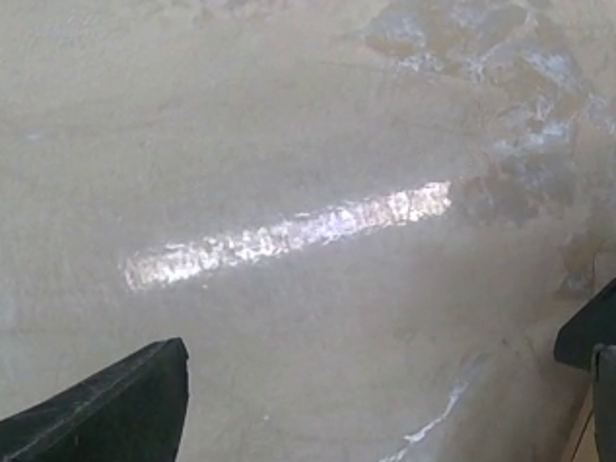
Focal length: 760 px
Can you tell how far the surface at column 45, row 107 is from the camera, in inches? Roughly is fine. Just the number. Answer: 11
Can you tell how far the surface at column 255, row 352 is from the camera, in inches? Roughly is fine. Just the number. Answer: 11
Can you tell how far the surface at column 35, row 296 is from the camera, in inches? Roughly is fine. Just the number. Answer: 11
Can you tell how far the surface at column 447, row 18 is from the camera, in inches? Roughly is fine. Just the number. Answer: 13
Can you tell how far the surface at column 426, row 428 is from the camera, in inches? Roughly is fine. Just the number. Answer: 12
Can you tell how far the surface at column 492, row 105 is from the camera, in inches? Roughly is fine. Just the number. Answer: 13
